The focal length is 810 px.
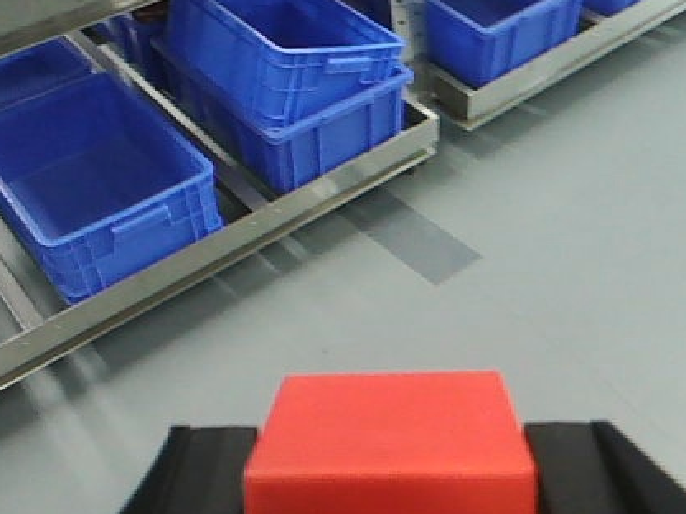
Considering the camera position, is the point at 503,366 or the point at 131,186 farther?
the point at 131,186

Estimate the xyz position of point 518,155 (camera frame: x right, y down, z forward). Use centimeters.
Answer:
(42.5, -24.6, 195.7)

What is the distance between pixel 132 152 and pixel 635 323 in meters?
1.072

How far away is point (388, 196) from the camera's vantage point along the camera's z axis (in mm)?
1916

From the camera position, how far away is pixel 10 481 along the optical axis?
142.2cm

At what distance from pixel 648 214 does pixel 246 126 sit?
2.844 feet

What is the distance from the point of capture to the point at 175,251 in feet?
4.966

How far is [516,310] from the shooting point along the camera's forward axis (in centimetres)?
157.2

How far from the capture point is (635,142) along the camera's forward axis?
1.923 meters

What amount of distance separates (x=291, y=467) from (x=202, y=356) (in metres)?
1.541

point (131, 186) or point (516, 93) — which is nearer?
point (131, 186)

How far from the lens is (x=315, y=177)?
1619 mm

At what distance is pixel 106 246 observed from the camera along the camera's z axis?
1411mm

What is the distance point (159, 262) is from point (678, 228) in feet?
3.434

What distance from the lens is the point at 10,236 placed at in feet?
5.527

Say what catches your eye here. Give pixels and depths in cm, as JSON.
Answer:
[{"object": "blue crates", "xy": [93, 178], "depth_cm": 171.4}, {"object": "grey floor", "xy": [652, 269], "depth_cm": 159.6}]

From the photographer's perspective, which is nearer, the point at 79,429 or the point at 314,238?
the point at 79,429

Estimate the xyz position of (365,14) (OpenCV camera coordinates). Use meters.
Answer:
(0.050, -0.541, 1.820)
